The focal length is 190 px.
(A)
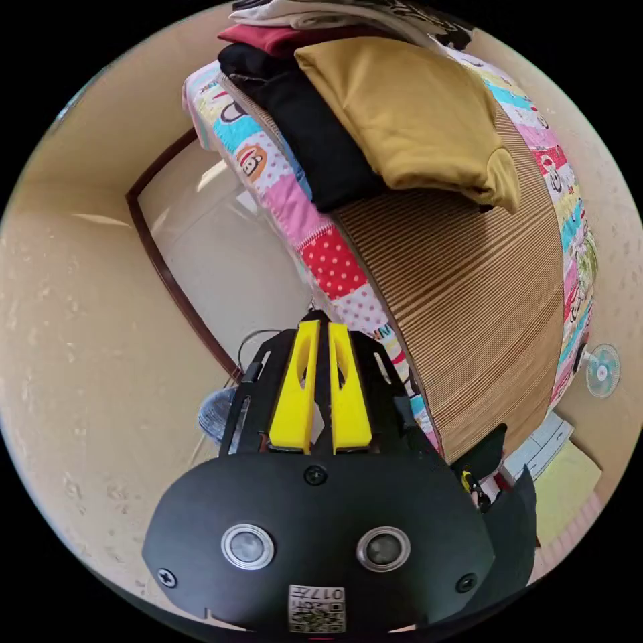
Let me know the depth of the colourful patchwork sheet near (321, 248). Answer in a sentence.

Measured from the camera, the colourful patchwork sheet near (321, 248) is 31.8 cm away.

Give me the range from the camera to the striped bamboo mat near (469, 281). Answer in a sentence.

In camera coordinates, the striped bamboo mat near (469, 281) has a depth of 35.1 cm.

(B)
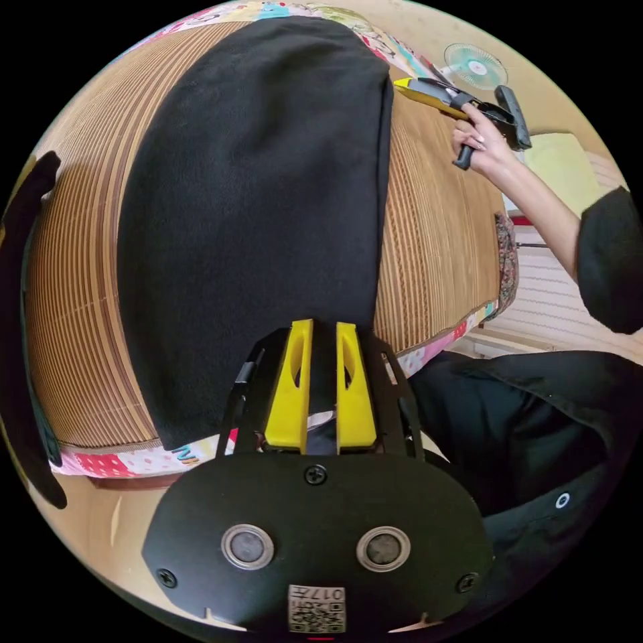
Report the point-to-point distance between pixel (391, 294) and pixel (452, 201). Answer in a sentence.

distance from pixel (391, 294) to pixel (452, 201) is roughly 35.2 cm

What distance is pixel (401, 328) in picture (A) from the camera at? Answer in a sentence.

The distance between the lens and pixel (401, 328) in picture (A) is 36.6 cm.

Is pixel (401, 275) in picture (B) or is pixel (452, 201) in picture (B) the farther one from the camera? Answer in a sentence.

Comparing pixel (401, 275) in picture (B) with pixel (452, 201) in picture (B), the object at greater depth is pixel (452, 201) in picture (B).

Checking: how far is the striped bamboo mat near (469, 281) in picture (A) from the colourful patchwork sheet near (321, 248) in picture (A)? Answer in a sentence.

Measured point to point, the striped bamboo mat near (469, 281) in picture (A) and the colourful patchwork sheet near (321, 248) in picture (A) are 34.4 cm apart.

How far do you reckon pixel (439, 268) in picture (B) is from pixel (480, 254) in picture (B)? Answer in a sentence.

The Euclidean distance from pixel (439, 268) in picture (B) to pixel (480, 254) in picture (B) measures 34.3 cm.

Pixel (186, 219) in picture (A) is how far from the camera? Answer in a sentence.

Pixel (186, 219) in picture (A) sits 83.5 cm from the camera.

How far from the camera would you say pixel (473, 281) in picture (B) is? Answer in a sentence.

The estimated depth of pixel (473, 281) in picture (B) from the camera is 43.7 cm.

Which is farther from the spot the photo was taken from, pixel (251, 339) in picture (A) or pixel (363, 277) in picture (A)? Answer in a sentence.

Between pixel (251, 339) in picture (A) and pixel (363, 277) in picture (A), the object deeper in the scene is pixel (251, 339) in picture (A).

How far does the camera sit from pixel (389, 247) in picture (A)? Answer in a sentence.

Pixel (389, 247) in picture (A) has a depth from the camera of 31.9 cm.

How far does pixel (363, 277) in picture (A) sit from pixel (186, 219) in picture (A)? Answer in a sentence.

The segment joining pixel (186, 219) in picture (A) and pixel (363, 277) in picture (A) has a length of 117.4 cm.

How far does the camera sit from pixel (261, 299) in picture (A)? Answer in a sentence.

The z-distance from the camera to pixel (261, 299) in picture (A) is 101.4 cm.

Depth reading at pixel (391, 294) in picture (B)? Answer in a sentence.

Relative to the camera, pixel (391, 294) in picture (B) sits at a depth of 26.1 cm.

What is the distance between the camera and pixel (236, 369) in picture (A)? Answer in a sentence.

The estimated depth of pixel (236, 369) in picture (A) from the camera is 106.5 cm.

